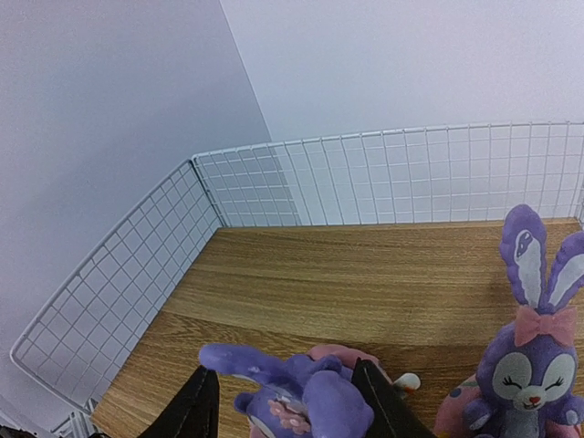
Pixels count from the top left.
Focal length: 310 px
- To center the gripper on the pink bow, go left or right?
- Right
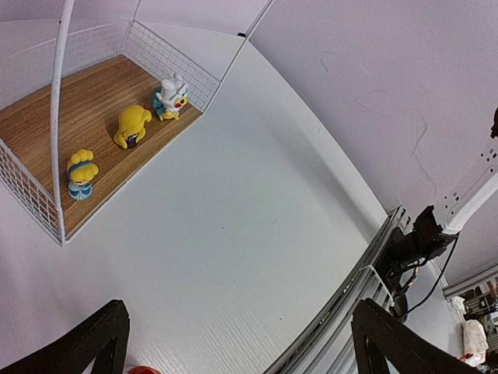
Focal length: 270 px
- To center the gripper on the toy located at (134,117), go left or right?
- Left
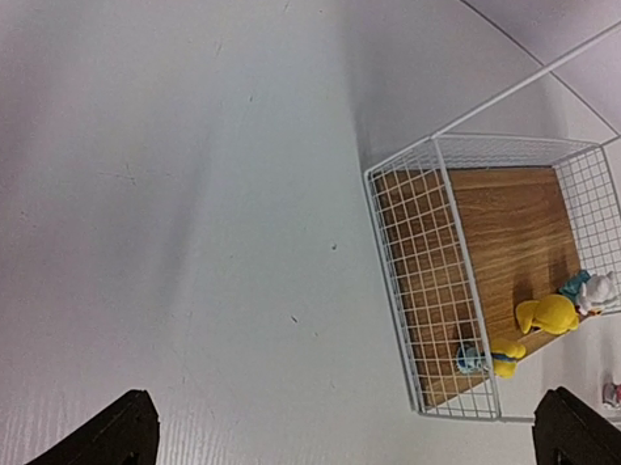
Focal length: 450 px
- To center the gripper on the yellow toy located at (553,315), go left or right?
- Right
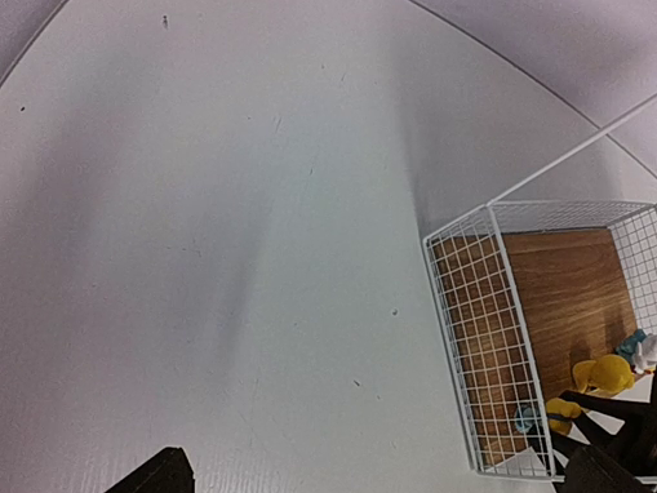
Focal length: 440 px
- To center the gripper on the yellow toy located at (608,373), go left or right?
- Right
